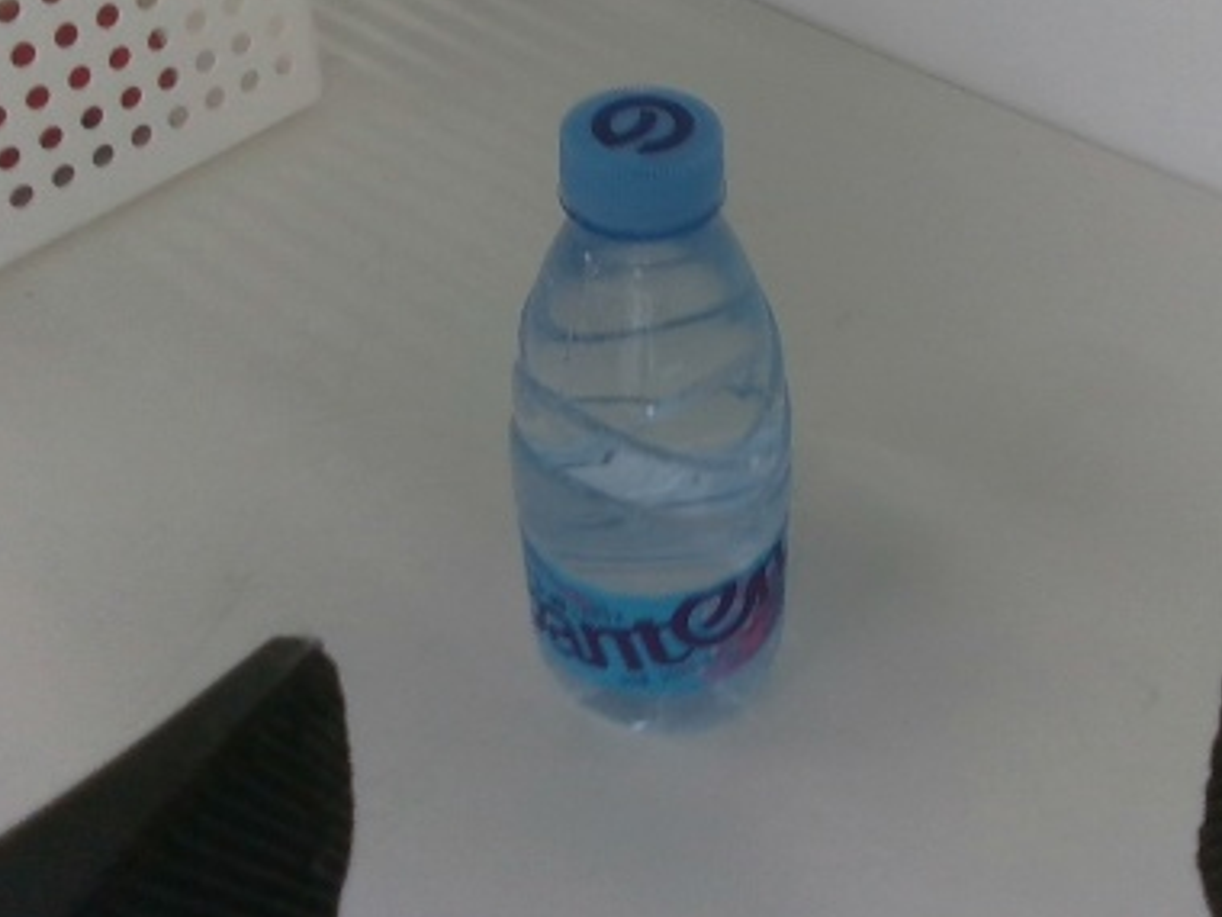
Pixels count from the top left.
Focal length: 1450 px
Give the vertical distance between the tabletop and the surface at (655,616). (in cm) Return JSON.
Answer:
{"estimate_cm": 5.6}
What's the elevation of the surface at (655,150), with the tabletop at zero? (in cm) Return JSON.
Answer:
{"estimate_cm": 16.6}
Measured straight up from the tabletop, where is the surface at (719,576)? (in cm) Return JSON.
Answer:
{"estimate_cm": 6.6}
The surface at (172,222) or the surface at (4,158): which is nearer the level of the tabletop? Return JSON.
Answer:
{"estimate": "surface at (172,222)"}
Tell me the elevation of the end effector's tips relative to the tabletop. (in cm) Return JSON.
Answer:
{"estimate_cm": 20.9}
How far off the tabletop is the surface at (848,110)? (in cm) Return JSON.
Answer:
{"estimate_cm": 0.0}
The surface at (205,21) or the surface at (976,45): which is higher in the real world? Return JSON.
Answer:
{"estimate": "surface at (205,21)"}
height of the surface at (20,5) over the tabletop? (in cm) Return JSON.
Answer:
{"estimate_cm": 9.3}
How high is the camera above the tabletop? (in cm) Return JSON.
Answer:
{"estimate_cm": 31.1}
